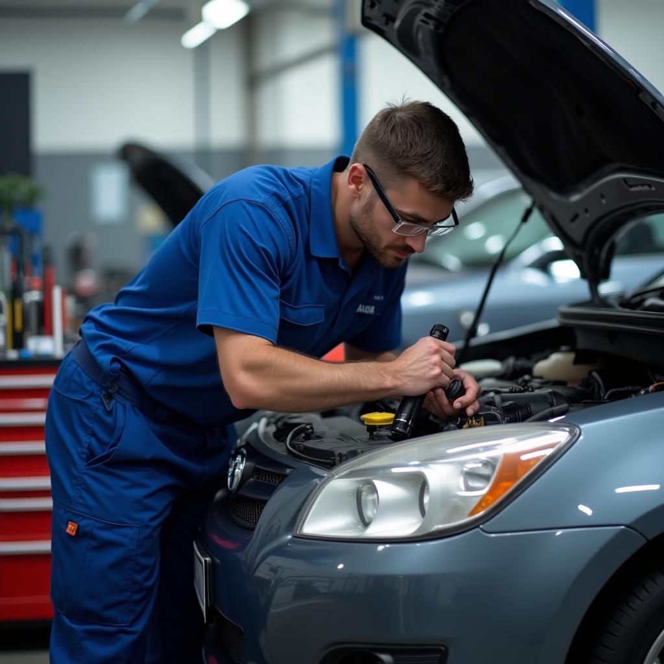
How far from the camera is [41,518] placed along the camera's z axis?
8.60ft

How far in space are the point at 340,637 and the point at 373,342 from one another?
37.1 inches

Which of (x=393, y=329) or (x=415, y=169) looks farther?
(x=393, y=329)

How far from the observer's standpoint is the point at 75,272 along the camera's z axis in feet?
38.5

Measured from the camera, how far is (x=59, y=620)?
1872 millimetres

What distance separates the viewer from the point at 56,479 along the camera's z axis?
6.24ft

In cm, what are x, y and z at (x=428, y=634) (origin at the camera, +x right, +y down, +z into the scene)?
(15, 45, 131)

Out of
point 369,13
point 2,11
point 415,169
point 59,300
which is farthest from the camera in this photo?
point 2,11

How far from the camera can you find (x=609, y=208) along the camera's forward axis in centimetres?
222

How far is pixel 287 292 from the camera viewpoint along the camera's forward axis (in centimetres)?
178

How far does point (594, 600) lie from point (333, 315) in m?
0.82

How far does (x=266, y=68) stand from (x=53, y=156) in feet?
12.1

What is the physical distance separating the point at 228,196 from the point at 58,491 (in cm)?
75

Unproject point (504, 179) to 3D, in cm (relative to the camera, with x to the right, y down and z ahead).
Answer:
(105, -93, 531)

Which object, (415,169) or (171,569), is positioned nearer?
(415,169)

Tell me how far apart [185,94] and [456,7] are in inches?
516

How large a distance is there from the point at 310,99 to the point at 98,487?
40.3 feet

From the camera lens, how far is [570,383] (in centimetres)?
227

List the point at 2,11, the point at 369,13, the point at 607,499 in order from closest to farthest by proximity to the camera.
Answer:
the point at 607,499 → the point at 369,13 → the point at 2,11

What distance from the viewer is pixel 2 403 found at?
2629mm

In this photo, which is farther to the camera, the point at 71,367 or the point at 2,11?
the point at 2,11

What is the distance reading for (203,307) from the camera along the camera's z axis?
63.3 inches

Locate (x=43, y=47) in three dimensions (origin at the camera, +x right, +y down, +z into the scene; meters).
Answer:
(-4.54, -4.48, 13.79)
